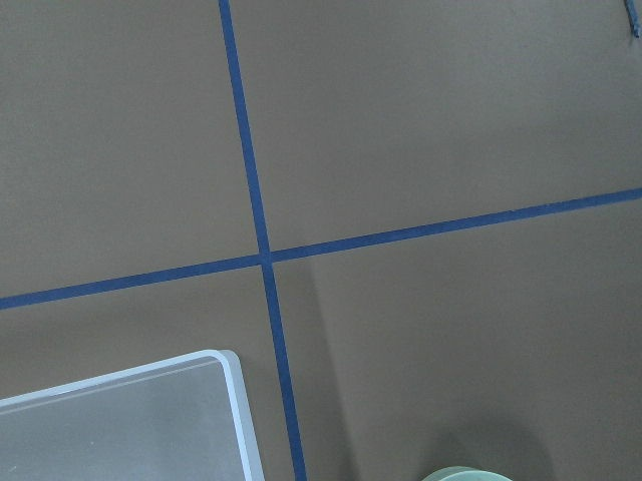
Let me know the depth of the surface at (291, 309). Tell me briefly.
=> Roughly 41.6 cm from the viewpoint.
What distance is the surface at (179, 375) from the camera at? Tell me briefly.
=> About 40.3 cm from the camera.
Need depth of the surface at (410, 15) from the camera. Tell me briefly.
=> Close to 45.5 cm.
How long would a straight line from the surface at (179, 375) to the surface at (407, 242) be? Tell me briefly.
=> Roughly 23.4 cm.
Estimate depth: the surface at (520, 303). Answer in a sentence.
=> I'd say 42.4 cm.
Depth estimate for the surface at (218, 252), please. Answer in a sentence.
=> It's about 41.9 cm away.
